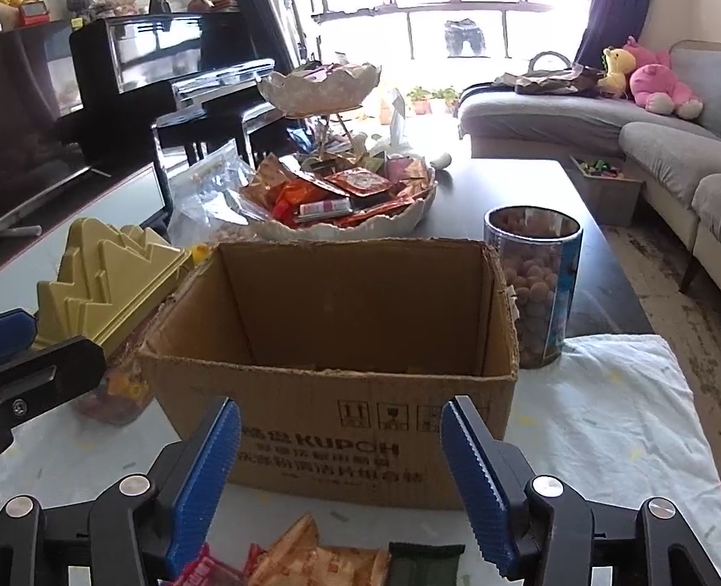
The estimated depth of point column 425, row 206 from the camera is 52.6 centimeters.
Seen from the camera, point column 255, row 428 lies at a depth of 25.2 centimeters.
The estimated depth of point column 246, row 58 from the camera is 240.7 centimeters.
Given point column 291, row 283 and point column 17, row 203, the farther one from the lens is point column 17, row 203.
Seen from the camera, point column 476, row 21 lies at a depth of 331.7 centimeters.
Point column 403, row 212 sits 49.2 centimeters from the camera.
In the real scene, point column 17, row 203 and point column 403, row 212 are separated by 158.0 centimeters, point to point.
